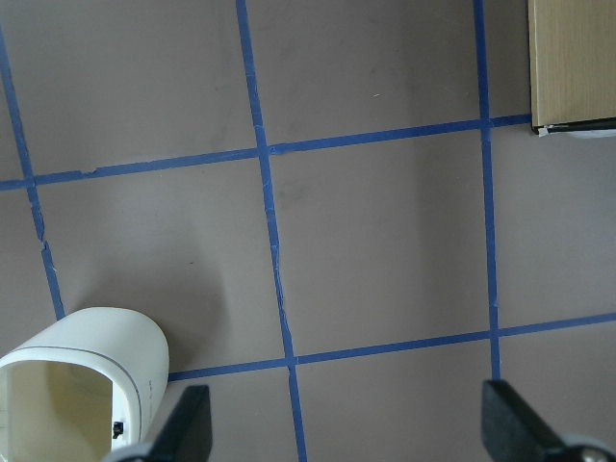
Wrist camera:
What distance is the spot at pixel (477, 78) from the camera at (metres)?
The camera is 0.460 m from the spot at pixel (477, 78).
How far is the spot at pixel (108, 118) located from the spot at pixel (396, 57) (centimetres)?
Close to 29.9 cm.
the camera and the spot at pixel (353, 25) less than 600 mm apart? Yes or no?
yes
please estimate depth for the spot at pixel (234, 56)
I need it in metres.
It's about 0.445 m away.
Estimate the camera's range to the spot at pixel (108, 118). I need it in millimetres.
About 450 mm from the camera.
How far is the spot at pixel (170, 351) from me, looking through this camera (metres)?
The spot at pixel (170, 351) sits about 0.500 m away.
